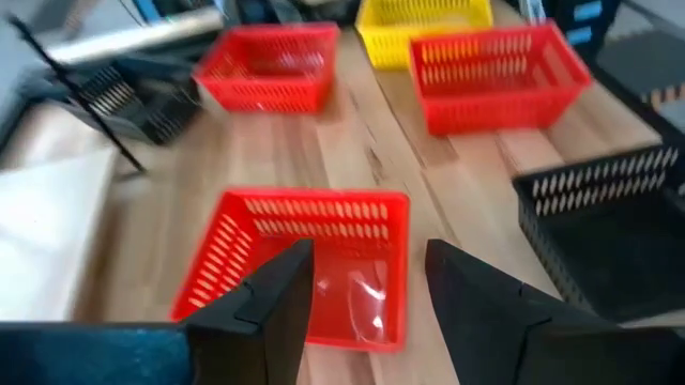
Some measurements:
To center the gripper on the red basket seen at (500, 78), go left or right? Use a full sentence.
To reach the red basket seen at (500, 78), the hand has to go right.
Along the gripper's pointing direction, would the red basket seen at (500, 78) lie beyond a 0.2 m advance?
yep
Determine, in the wrist camera frame, whether the TCP must shift up or down to point straight at the red basket seen at (500, 78). Use a full sentence.
As shown by the wrist cam, the gripper reaches the red basket seen at (500, 78) in aim by moving up.
